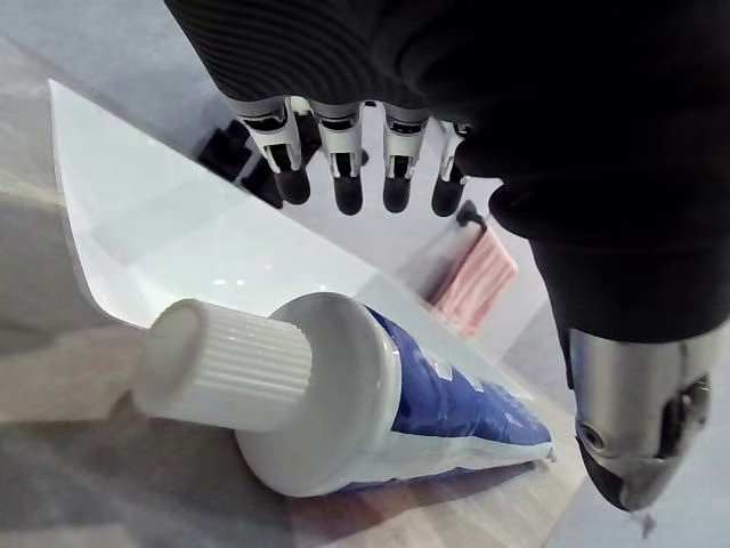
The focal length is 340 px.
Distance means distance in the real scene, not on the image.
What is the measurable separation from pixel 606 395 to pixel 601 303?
26mm

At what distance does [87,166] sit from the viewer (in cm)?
11.3

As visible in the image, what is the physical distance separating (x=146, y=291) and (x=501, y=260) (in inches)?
35.84

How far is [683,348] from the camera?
0.056 m

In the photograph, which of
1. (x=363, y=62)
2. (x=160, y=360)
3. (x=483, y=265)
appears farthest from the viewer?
(x=483, y=265)

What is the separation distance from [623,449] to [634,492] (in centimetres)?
2.7

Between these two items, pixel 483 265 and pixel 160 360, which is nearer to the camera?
pixel 160 360

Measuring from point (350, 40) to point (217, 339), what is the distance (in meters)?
0.053

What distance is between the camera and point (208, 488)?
7.8 cm

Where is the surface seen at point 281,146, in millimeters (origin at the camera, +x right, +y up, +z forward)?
(-36, 53, 129)

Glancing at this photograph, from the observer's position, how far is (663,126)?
0.042 meters

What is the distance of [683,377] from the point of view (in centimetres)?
6.0

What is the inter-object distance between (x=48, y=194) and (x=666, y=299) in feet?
0.513

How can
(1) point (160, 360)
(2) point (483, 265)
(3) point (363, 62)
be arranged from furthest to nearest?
(2) point (483, 265)
(3) point (363, 62)
(1) point (160, 360)

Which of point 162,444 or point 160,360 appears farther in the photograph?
point 162,444

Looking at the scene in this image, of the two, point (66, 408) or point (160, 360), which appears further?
point (66, 408)

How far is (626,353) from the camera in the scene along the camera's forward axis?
62 millimetres

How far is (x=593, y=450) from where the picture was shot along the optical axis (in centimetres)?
8.4

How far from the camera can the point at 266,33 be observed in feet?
0.190

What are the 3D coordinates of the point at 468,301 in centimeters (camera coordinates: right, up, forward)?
(24.2, -4.1, 89.9)

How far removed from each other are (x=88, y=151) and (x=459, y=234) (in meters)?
0.763

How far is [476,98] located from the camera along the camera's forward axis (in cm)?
5.2

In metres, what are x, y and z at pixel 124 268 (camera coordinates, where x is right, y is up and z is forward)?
(-0.068, 0.005, 0.092)
